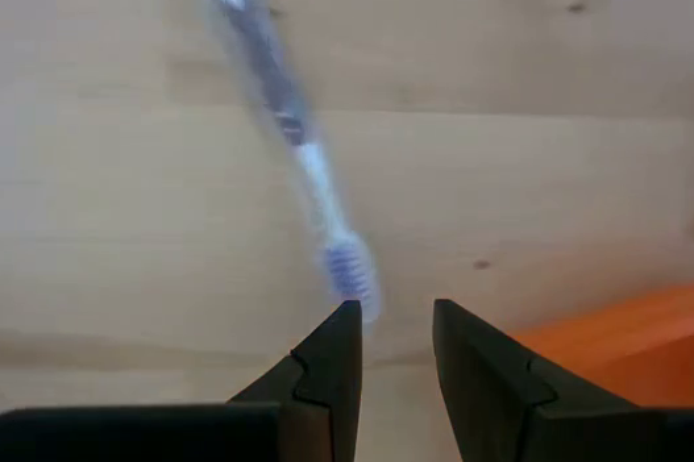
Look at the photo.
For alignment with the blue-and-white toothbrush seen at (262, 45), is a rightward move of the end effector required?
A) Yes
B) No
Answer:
B) No
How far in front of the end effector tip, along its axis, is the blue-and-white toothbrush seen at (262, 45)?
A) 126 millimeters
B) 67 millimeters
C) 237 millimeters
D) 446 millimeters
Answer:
B) 67 millimeters
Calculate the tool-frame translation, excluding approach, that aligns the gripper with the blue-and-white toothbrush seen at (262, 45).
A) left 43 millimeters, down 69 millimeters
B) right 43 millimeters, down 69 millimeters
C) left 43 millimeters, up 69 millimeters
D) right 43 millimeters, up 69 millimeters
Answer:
C) left 43 millimeters, up 69 millimeters
